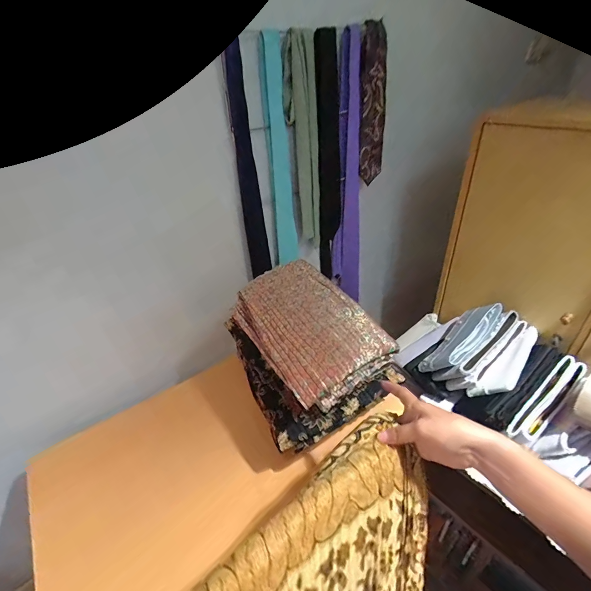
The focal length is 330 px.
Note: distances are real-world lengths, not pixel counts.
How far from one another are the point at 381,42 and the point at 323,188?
0.33 m

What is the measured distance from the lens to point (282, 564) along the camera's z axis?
11.14 inches

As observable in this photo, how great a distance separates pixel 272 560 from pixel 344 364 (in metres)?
0.27

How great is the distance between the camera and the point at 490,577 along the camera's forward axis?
854 millimetres

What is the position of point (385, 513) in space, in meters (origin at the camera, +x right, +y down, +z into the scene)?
(0.099, 0.241, 0.365)

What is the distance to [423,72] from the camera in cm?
68.5

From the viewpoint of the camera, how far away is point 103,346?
0.89 m

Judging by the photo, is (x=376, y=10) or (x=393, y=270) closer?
(x=376, y=10)

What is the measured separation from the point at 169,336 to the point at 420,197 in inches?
33.17

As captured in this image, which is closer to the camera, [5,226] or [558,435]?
[558,435]

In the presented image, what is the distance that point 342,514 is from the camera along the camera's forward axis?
0.32 meters

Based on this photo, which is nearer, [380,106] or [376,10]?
[376,10]

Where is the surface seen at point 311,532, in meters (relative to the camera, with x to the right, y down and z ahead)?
(0.015, 0.218, 0.304)

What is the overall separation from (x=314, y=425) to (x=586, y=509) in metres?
0.34

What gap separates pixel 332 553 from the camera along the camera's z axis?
0.32m

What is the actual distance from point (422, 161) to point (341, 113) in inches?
10.34

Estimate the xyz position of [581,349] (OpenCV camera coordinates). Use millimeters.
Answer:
(719, 137, 831)

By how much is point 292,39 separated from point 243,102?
15.4 cm

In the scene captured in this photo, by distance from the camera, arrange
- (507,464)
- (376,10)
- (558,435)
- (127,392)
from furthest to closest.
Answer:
1. (127,392)
2. (376,10)
3. (558,435)
4. (507,464)

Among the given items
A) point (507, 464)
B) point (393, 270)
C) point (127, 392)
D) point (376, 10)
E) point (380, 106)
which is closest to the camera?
point (507, 464)

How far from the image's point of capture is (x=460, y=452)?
0.35 metres

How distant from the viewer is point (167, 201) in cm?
96.7

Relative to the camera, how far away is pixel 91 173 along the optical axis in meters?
0.92
